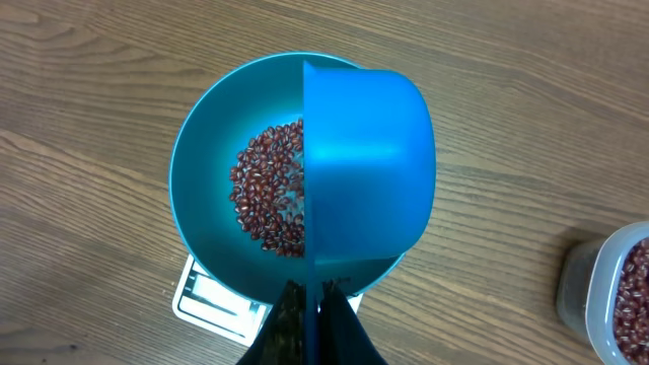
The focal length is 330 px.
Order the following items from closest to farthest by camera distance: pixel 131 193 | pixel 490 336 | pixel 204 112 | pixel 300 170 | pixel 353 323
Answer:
pixel 353 323 → pixel 204 112 → pixel 300 170 → pixel 490 336 → pixel 131 193

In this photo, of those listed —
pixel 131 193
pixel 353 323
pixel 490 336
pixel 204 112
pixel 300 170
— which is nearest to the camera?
pixel 353 323

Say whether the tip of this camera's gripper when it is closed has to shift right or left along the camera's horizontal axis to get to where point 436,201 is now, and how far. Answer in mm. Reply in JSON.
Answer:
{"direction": "right", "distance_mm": 108}

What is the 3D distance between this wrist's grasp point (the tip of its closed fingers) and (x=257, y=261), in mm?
163

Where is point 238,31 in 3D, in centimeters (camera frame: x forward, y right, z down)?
(33.5, -8.5, -15.2)

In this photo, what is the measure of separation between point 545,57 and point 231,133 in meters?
0.314

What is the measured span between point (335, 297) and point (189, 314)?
253 millimetres

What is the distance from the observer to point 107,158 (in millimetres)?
319

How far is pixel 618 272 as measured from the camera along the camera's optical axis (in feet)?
0.748

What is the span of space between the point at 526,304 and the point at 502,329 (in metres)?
0.032

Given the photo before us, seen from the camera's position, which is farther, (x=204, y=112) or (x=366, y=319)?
(x=366, y=319)

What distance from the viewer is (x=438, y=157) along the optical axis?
31.4 centimetres

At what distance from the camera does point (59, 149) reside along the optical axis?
0.321 metres

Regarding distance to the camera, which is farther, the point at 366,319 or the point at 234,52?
the point at 234,52

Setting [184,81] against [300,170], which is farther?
[184,81]

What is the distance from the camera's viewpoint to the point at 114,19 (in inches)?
13.32

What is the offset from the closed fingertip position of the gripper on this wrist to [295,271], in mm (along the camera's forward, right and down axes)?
(156, -20, 34)

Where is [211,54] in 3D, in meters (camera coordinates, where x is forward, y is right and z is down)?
(0.332, -0.112, -0.129)

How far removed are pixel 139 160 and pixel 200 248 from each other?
0.157 meters

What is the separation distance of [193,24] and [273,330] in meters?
0.354

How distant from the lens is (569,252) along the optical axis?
300 mm

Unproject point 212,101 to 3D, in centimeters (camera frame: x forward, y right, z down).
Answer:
(22.5, -7.5, -5.4)

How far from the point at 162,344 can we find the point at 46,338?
0.108m

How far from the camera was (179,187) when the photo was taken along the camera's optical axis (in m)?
0.219

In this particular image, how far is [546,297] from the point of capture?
0.296m

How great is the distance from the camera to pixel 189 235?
0.211m

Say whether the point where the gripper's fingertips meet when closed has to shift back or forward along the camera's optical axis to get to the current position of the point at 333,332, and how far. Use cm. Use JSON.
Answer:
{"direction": "back", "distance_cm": 3.0}
